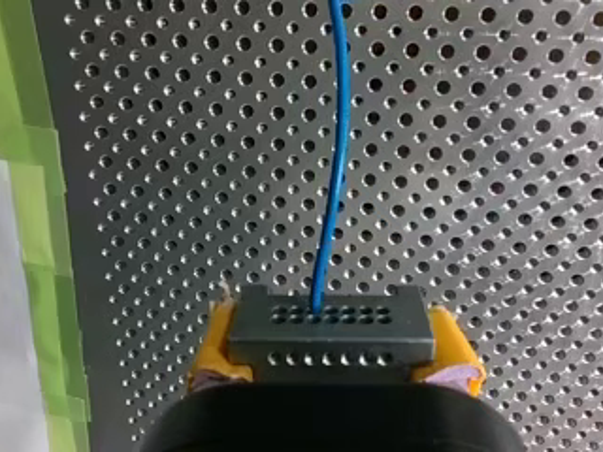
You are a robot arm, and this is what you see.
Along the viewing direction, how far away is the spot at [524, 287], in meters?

I'd estimate 0.383 m.

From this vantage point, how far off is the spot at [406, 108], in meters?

Looks like 0.345 m.

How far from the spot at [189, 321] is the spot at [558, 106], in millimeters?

Estimated: 297 mm.

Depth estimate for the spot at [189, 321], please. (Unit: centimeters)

The camera is 43.8 cm from the spot at [189, 321].

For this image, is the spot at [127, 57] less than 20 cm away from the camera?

no

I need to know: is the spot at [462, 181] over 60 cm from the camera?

no

